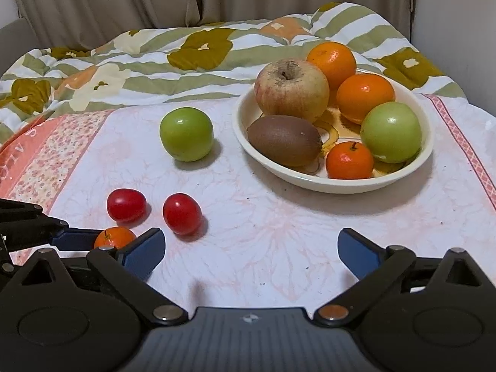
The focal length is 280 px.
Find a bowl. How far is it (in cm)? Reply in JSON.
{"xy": [246, 111], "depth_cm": 28.6}
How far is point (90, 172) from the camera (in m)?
0.286
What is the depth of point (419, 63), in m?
0.683
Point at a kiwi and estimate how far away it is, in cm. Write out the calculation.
Location: (288, 140)
Edge pixels: (249, 141), (321, 141)
Size in pixels = 321 - 249 = 72 px
Physical size ≈ 6.0 cm
Distance from the camera = focal length · physical size / size in pixels = 280 · 6.0 / 72 = 23.3 cm
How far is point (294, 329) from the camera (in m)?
0.052
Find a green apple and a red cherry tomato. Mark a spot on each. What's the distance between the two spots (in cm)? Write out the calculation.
Green apple: at (185, 130), depth ≈ 25.0 cm
Red cherry tomato: at (181, 212), depth ≈ 20.0 cm
Difference in the image plane ≈ 6.6 cm
Depth difference = 25.0 - 20.0 = 5.0 cm
Distance = √(difference in the image plane² + depth difference²) = √(6.6² + 5.0²) = 8.3 cm
